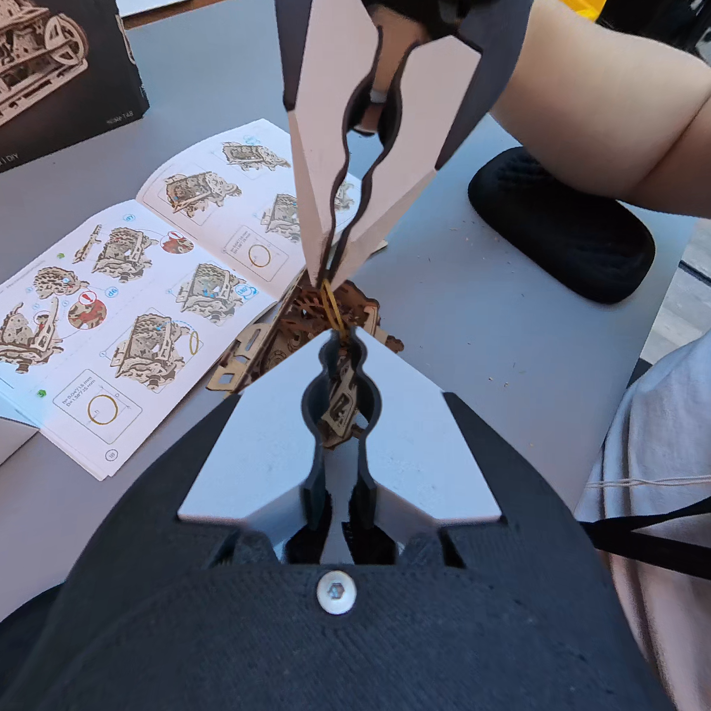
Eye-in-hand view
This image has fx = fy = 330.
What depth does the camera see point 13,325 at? 7.9 inches.
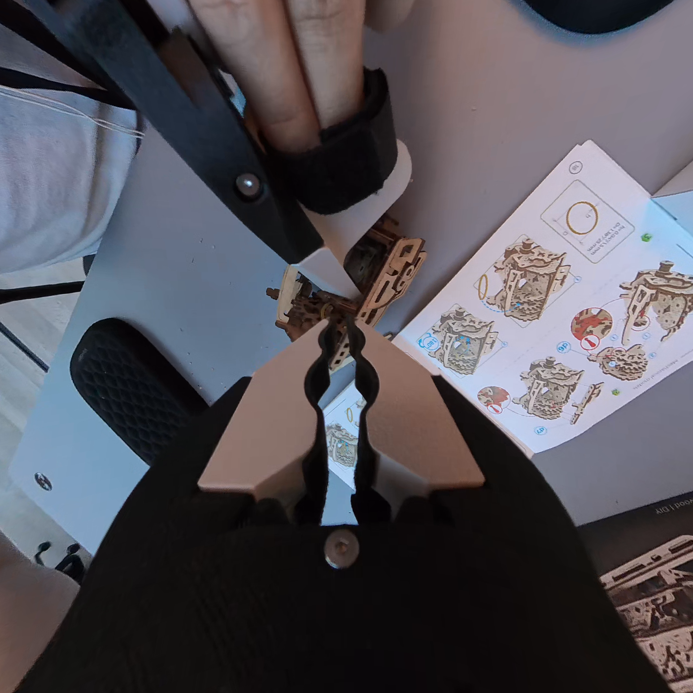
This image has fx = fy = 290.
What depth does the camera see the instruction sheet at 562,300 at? 7.3 inches.
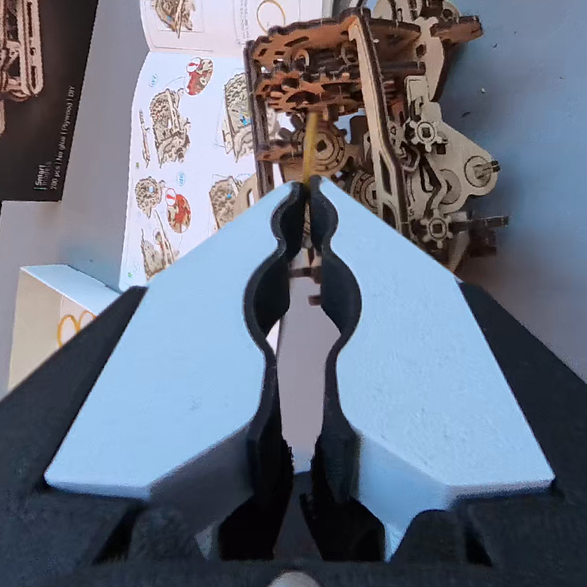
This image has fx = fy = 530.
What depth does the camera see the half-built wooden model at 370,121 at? 5.6 inches.
